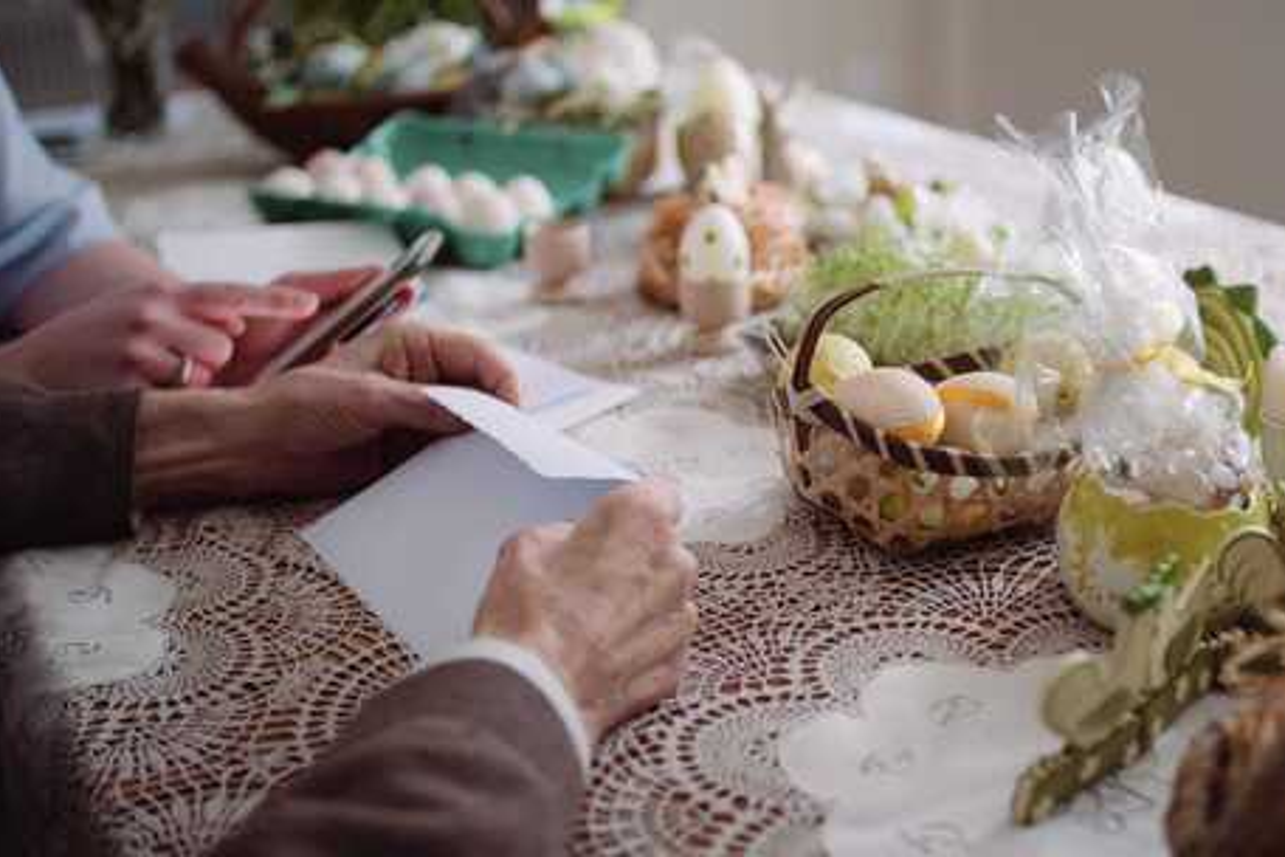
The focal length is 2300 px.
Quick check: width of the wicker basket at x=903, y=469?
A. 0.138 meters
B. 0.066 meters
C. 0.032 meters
A
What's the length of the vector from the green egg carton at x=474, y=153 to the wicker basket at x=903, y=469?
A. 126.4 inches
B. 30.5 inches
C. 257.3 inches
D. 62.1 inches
B
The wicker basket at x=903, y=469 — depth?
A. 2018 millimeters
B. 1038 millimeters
B
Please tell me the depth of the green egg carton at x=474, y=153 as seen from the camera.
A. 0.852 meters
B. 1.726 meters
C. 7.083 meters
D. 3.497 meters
B
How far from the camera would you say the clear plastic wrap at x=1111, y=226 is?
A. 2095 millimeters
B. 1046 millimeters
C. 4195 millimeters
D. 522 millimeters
B
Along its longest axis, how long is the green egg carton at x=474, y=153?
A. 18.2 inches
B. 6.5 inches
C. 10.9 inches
C
